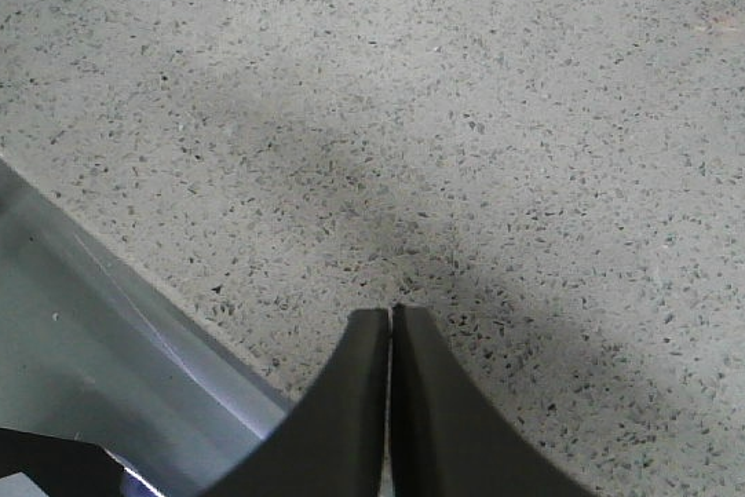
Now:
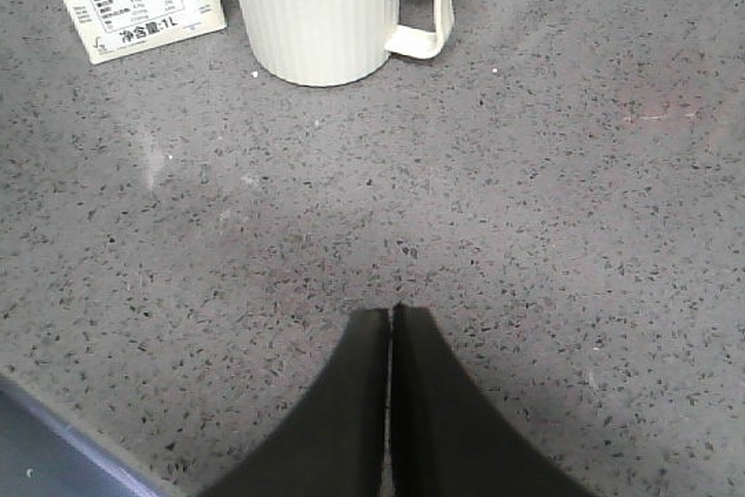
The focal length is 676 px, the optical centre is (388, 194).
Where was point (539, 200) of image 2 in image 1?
[621, 87]
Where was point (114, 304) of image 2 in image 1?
[165, 144]
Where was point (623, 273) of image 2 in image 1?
[703, 173]
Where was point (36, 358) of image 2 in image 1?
[83, 187]
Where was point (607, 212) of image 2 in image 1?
[694, 108]
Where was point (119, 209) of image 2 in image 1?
[173, 47]
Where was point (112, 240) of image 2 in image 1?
[164, 78]
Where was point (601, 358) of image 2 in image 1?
[668, 257]
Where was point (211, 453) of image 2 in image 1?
[257, 301]
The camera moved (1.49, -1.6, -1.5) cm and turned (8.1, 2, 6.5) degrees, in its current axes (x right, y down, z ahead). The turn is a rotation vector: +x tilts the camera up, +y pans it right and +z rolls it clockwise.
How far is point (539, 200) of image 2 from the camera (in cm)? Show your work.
Match in image 1: (621, 87)
Lens distortion: small
Without the rotation = (621, 87) rotated by (-8.1, -2, -6.5) degrees = (584, 160)
Parallax in x = 584 - 539 = 45 px
Pixels from centre = 584 - 388 = 196 px
Depth = (focal length * move right - pixels from centre * move ahead) / parallax = (676 * 1.49 - 196 * (-1.5)) / 45 = (1007.24 - (-294)) / 45 = 1301.24 / 45 = 28.9 cm
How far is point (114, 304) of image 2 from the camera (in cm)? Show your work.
Match in image 1: (165, 144)
Lens distortion: small
Without the rotation = (165, 144) rotated by (-8.1, -2, -6.5) degrees = (139, 267)
Parallax in y = 267 - 304 = -37 px
Pixels from centre = 267 - 194 = 73 px
Depth = (focal length * move down - pixels from centre * move ahead) / parallax = (676 * (-1.6) - 73 * (-1.5)) / (-37) = (-1081.6 - (-109.5)) / (-37) = -972.1 / (-37) = 26.3 cm
